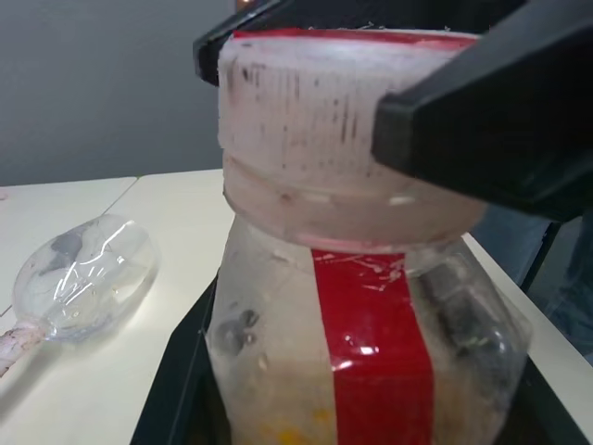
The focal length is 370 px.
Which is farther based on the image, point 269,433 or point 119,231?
point 119,231

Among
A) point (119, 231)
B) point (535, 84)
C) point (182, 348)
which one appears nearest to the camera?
point (535, 84)

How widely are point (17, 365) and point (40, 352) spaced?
14mm

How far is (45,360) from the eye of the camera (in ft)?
0.789

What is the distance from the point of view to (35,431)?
0.652 feet

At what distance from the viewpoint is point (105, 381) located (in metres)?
0.224

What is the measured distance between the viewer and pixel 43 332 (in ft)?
0.805

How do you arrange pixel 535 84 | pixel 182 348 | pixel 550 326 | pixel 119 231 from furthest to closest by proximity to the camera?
1. pixel 119 231
2. pixel 550 326
3. pixel 182 348
4. pixel 535 84

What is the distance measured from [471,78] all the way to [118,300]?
0.985ft

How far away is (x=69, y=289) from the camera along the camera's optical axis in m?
0.272

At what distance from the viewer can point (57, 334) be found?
0.830 feet

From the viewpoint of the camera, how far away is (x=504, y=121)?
44mm

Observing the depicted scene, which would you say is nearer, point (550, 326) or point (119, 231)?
point (550, 326)

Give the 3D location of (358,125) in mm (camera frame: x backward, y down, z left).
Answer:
(-50, -14, -8)

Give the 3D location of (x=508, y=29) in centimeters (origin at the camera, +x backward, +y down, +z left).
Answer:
(-4.4, -2.4, -2.6)

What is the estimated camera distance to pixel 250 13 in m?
0.062

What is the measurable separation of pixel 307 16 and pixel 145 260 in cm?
31.1

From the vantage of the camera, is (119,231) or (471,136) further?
(119,231)

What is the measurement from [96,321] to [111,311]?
0.012 m

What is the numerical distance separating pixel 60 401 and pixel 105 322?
0.062 meters

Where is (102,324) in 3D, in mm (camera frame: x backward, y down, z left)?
(-264, 73, 141)

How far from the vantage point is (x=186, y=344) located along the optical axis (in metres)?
0.062
